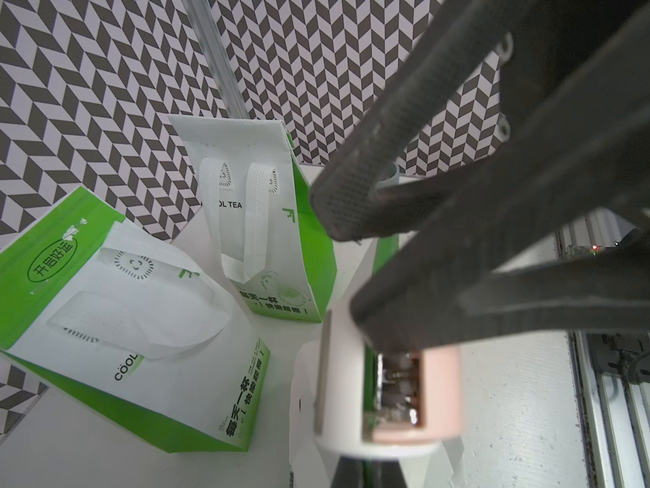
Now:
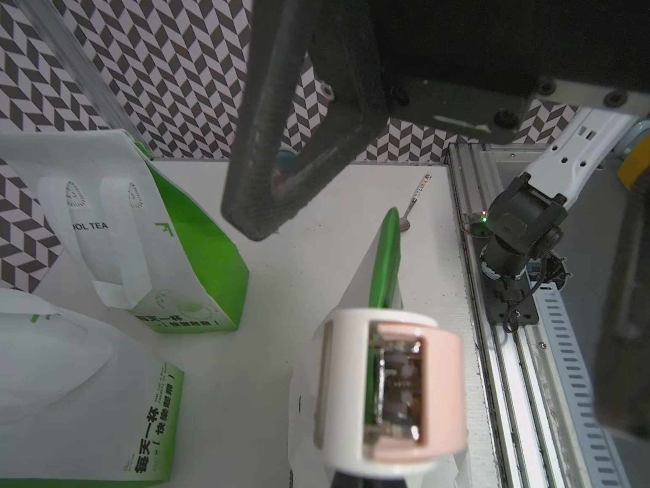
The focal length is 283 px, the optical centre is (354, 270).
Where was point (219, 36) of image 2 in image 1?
[340, 25]
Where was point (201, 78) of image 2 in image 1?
[314, 68]
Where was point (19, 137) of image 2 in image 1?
[197, 121]
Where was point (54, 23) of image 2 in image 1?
[203, 13]
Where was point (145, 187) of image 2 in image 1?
[283, 174]
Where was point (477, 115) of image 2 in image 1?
moved
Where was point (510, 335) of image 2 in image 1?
[620, 390]
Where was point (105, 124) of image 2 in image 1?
[224, 107]
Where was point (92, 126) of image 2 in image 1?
[214, 107]
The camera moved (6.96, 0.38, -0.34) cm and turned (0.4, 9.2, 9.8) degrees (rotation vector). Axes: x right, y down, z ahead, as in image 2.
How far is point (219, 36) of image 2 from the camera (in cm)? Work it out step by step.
In image 1: (340, 25)
Lens distortion: small, but non-square pixels can throw off triangulation
Depth ≈ 50.1 cm
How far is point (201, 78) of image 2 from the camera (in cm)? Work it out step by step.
In image 1: (314, 68)
Lens distortion: small, but non-square pixels can throw off triangulation
Depth ≈ 55.8 cm
